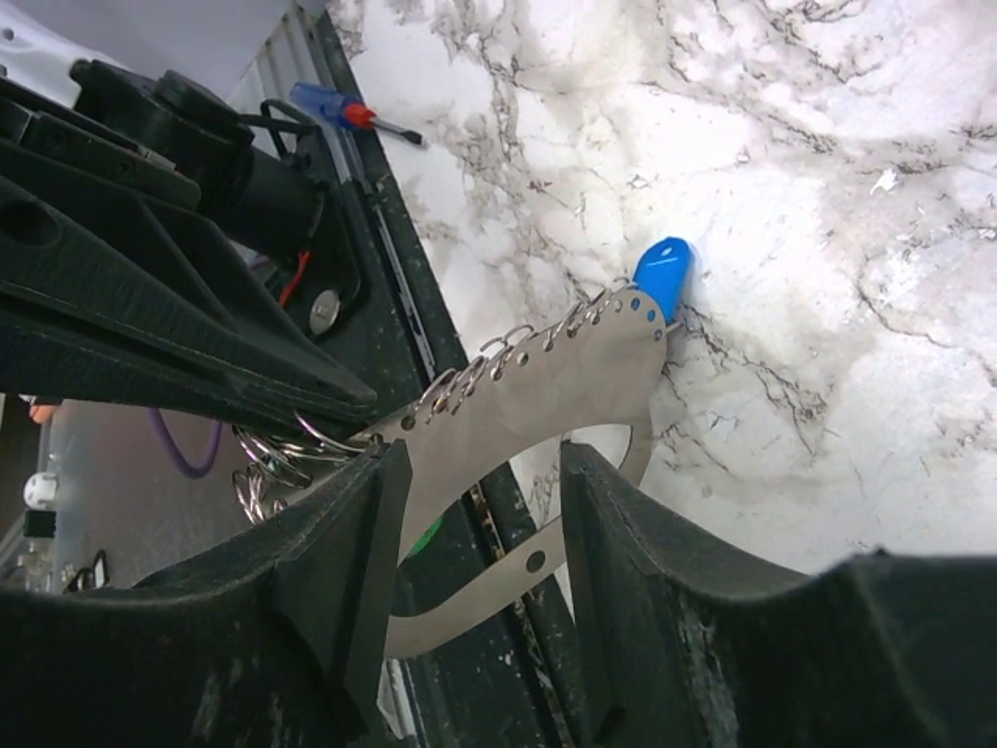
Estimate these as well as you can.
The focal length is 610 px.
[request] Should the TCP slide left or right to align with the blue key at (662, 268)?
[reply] right
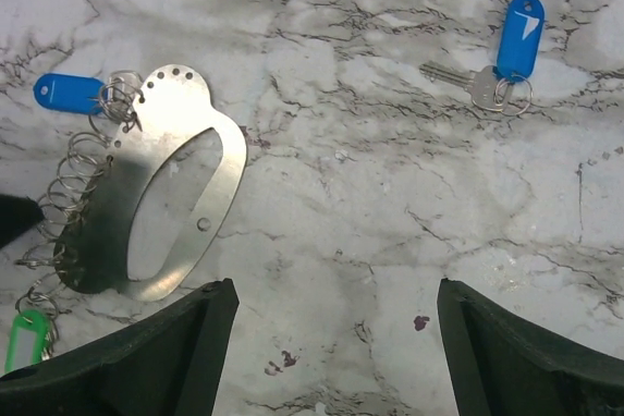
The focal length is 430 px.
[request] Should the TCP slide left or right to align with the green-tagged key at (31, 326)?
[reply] left
